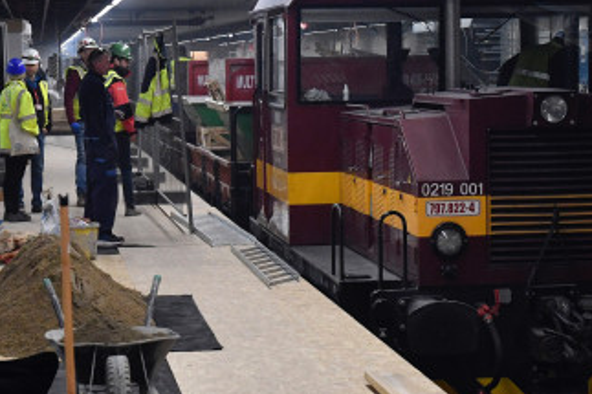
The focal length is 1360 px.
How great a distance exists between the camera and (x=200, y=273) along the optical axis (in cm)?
1083

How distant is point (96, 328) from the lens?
6597mm

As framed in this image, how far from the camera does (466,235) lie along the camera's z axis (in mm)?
8100

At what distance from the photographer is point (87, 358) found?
6.08 m

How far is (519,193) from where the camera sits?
8.21m

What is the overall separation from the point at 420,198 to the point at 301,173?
2.38 m

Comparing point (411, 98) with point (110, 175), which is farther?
point (110, 175)

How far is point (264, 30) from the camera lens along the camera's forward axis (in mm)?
11049

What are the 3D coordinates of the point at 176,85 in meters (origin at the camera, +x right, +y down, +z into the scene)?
(-1.23, -1.15, 14.02)

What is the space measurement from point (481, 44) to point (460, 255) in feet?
7.65

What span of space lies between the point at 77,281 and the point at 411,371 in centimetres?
226

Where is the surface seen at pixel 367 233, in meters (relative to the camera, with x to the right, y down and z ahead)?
(0.50, 0.26, 9.60)

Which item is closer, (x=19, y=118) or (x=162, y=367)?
(x=162, y=367)

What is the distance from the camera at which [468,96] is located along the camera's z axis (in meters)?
8.33

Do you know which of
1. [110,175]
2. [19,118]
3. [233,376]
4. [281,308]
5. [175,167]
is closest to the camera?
[233,376]

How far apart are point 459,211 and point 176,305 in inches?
91.5

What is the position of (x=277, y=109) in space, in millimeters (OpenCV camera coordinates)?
(-144, -690, 10673)

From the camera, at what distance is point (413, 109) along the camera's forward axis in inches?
364

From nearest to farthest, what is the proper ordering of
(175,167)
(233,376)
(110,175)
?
1. (233,376)
2. (110,175)
3. (175,167)

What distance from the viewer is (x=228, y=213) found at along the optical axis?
16172mm

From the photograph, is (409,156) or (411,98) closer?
(409,156)

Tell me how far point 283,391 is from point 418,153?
74.0 inches

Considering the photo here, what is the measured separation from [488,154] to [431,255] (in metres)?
0.69
